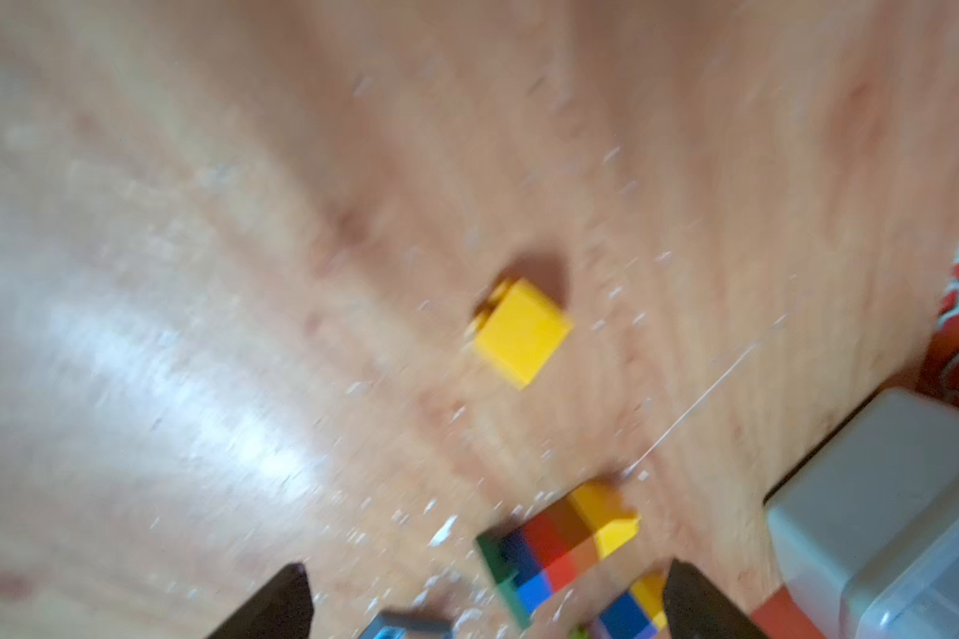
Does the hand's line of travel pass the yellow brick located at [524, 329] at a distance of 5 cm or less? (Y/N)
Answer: Y
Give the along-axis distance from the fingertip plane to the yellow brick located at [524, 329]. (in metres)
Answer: About 0.095 m
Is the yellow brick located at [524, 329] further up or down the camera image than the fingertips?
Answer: Up
